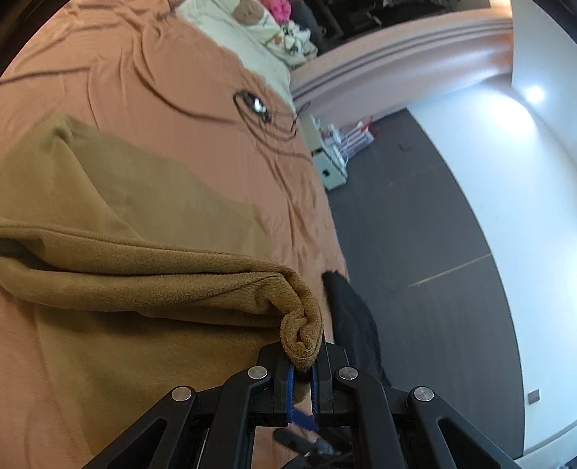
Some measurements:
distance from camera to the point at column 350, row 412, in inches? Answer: 2 in
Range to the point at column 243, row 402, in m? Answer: 0.06 m
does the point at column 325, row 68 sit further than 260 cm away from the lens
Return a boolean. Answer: false
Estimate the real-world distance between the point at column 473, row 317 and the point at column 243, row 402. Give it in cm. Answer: 148 cm
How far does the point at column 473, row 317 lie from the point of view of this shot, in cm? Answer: 103 cm
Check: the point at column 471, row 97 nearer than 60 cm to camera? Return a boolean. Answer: false
